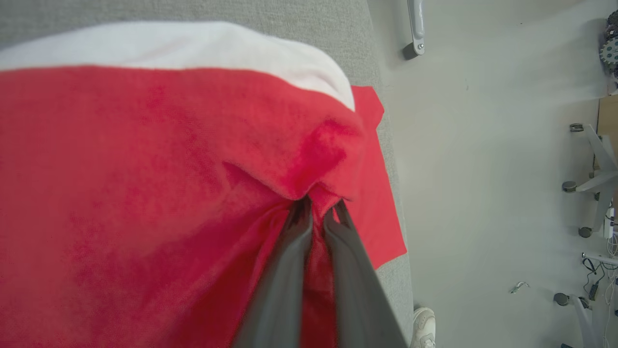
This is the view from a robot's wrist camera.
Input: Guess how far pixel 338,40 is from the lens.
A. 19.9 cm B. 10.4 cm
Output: A
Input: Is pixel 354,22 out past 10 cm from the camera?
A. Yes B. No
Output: A
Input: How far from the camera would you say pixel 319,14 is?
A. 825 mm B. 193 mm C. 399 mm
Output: B
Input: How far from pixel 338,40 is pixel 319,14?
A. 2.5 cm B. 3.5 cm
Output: A
